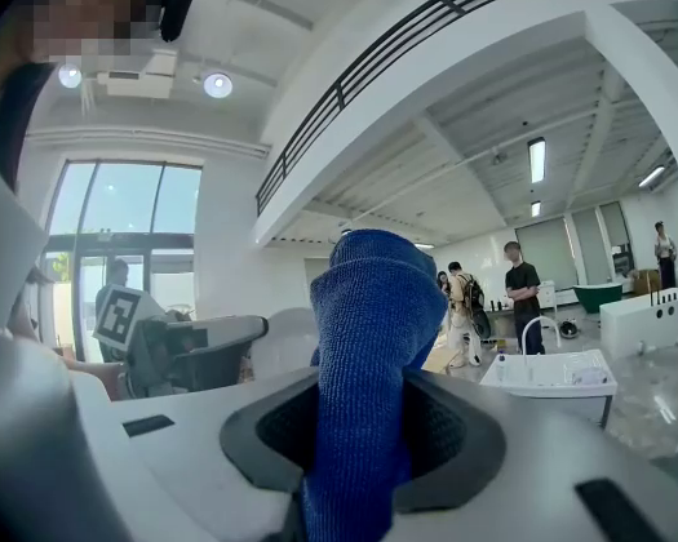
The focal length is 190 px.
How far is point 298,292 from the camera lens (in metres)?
4.601

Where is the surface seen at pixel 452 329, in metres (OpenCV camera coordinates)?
(1.693, 0.901, 2.560)

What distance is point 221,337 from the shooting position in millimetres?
173

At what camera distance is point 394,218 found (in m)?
3.948

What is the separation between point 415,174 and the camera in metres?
2.387

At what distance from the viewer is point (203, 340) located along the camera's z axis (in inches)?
6.53

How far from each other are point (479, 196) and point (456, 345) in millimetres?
2751

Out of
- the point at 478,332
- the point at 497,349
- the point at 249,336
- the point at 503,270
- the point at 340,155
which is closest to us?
the point at 249,336

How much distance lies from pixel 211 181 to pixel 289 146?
2203mm

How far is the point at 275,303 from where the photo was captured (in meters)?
4.225

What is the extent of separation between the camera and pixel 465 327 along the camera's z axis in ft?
7.875

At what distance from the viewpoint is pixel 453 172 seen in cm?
226.7

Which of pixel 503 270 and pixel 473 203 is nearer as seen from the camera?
pixel 473 203

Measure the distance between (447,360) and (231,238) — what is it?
4.276 meters

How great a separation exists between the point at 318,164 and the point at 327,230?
2.395 m

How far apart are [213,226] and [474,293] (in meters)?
4.855

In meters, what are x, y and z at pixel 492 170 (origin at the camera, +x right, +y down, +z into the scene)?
(2.279, -1.542, 2.200)

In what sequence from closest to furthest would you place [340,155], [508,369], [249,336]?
[249,336]
[508,369]
[340,155]

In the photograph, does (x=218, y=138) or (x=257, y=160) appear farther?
(x=257, y=160)

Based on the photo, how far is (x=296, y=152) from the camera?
2.674 metres

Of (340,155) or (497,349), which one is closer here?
(340,155)

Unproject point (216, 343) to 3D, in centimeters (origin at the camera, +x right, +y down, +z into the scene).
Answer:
(-11.8, 6.9, 16.8)

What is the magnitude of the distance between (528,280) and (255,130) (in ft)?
20.001
